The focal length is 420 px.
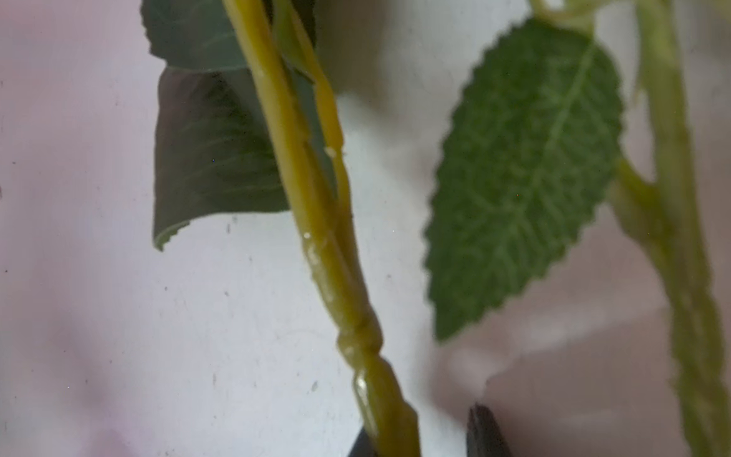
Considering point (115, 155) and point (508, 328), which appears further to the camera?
point (115, 155)

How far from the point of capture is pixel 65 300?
279 mm

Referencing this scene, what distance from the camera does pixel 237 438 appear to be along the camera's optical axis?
0.16 metres

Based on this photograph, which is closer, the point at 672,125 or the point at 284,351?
the point at 672,125

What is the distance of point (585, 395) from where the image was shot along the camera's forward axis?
0.08 metres

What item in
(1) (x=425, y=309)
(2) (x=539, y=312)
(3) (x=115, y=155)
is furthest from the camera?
(3) (x=115, y=155)

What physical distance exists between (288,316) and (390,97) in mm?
73

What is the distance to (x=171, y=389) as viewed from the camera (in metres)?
0.20

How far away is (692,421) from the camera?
0.07m

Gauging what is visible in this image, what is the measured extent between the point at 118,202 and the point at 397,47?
176 mm

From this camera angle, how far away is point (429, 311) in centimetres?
10.6

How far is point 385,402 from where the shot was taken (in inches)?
3.19

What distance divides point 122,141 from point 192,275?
84mm

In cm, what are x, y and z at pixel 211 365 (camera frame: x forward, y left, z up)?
(17.3, 5.6, -4.7)

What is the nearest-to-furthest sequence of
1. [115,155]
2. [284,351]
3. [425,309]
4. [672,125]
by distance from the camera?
[672,125]
[425,309]
[284,351]
[115,155]

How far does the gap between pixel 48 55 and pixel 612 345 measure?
0.35 metres

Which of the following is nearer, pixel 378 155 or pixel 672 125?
pixel 672 125

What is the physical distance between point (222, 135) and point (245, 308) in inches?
2.65

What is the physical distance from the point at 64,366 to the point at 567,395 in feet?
0.97

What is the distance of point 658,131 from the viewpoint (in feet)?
0.22

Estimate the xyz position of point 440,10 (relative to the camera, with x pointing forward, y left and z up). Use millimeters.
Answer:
(95, -18, 49)

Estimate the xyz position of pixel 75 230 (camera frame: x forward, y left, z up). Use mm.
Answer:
(263, 159, 1)

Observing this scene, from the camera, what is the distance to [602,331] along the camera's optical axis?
0.08 m
